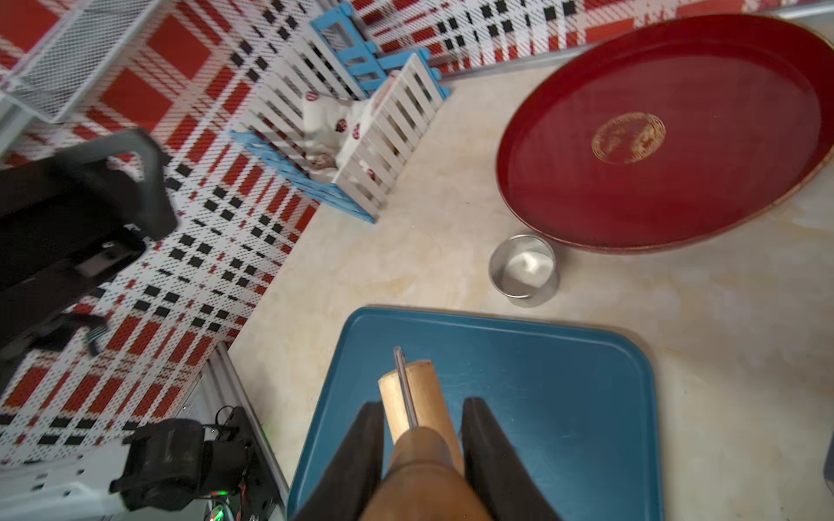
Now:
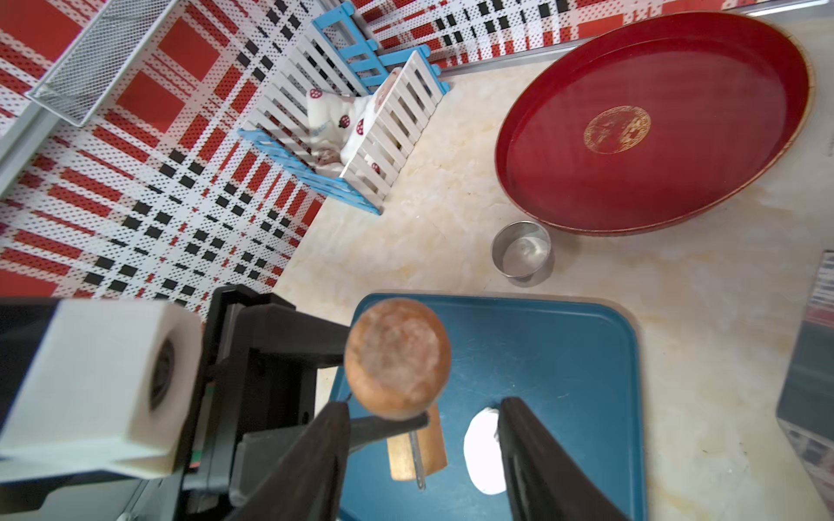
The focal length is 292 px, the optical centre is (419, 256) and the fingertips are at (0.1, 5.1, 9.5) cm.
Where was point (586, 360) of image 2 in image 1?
[595, 395]
